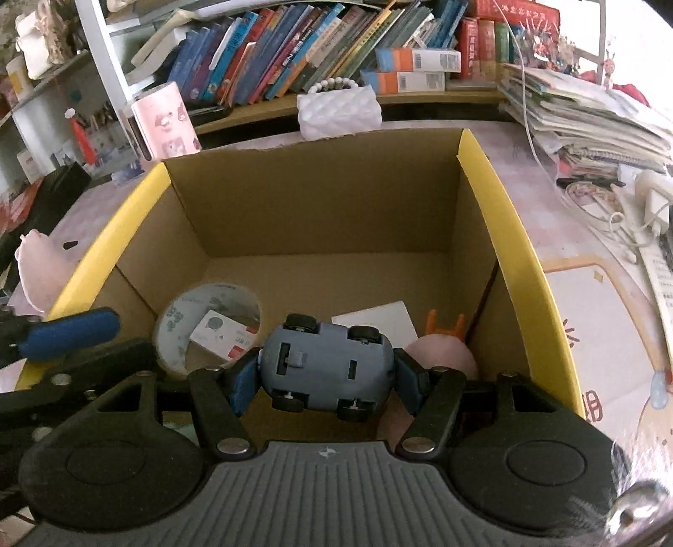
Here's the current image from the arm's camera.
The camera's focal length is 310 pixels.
So is the grey-blue toy car at (326, 366) further from the camera than 30 centimetres, would you say? Return a boolean.
False
depth from camera for the tape roll at (202, 312)
No need to be exact. Don't use digits.
Twenty-three centimetres
Is the separation between the small white card box at (223, 333) and the camera under 50 centimetres? Return a boolean.
True
How far from the camera would you say the pink plush toy at (442, 351) is? No need to be exact. Don't use digits.
Fifteen centimetres
